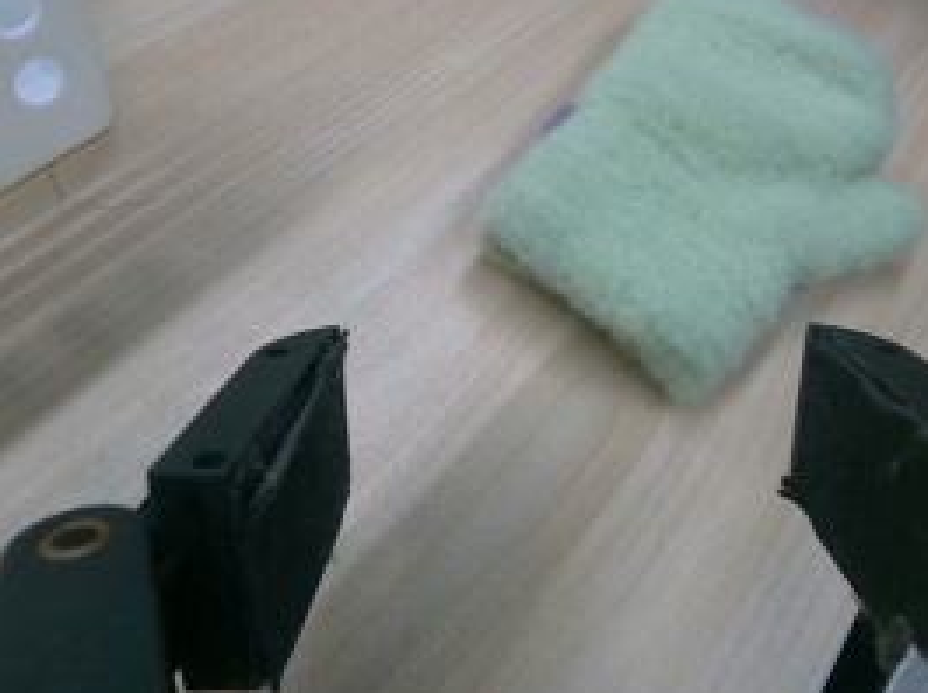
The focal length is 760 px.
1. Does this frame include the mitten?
Yes
